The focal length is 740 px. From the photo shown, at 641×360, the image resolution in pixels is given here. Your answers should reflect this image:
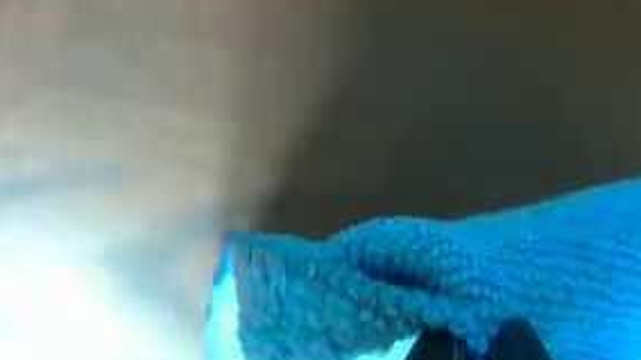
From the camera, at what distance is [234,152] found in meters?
0.299

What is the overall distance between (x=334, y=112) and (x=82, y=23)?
0.098 metres

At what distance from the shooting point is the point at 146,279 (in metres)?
0.300

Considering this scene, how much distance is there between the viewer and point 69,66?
28.8 centimetres

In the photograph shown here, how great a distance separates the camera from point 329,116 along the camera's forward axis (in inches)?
11.88

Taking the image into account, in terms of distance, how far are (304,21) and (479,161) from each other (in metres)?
0.094

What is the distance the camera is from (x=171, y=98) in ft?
0.964

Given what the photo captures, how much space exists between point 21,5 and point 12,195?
6.8 centimetres

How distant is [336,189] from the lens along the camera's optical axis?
305mm

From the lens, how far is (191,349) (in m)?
0.305

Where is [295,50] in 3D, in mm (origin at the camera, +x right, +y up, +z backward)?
(-9, 52, -298)

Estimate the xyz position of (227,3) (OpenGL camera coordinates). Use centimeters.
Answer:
(-3.5, 6.9, -29.3)

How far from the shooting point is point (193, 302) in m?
0.303

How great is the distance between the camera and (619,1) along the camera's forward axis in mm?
313

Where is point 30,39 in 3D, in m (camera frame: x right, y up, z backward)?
(-0.102, 0.052, -0.286)

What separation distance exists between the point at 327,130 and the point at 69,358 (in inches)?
4.91

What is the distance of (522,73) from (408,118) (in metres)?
0.055

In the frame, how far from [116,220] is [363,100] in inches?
4.04
